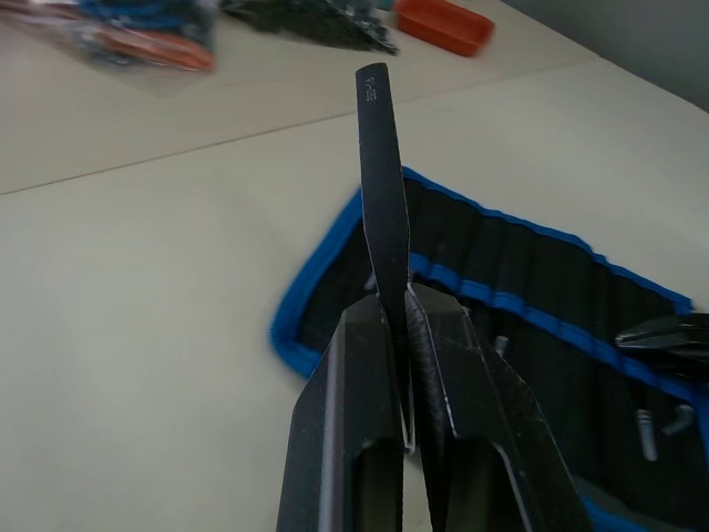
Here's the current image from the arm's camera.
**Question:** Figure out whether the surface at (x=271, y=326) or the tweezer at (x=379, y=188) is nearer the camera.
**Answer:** the tweezer at (x=379, y=188)

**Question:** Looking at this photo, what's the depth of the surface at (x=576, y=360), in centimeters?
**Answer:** around 20.2 cm

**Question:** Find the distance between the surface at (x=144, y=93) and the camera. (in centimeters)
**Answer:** around 26.4 cm

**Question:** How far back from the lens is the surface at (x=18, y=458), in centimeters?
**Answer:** around 12.3 cm

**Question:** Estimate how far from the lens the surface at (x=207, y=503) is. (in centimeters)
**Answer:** around 12.8 cm

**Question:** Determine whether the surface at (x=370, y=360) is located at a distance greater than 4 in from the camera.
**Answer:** no

